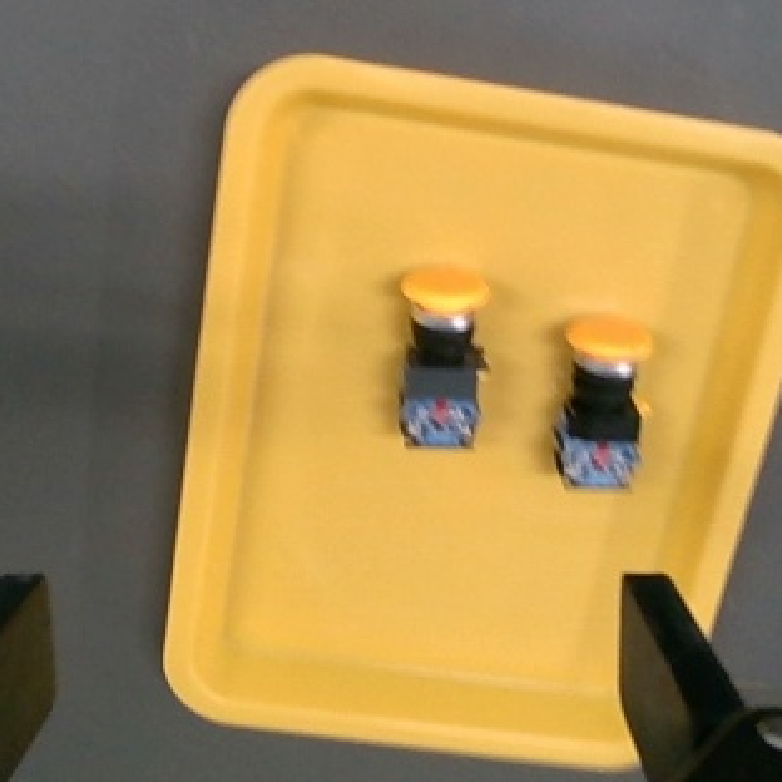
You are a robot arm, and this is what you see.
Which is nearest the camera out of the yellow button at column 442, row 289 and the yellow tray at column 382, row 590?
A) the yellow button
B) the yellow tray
A)
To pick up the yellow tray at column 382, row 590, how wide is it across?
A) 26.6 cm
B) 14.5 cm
A)
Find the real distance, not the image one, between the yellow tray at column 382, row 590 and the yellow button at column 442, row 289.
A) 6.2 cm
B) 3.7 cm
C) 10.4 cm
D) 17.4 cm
D)
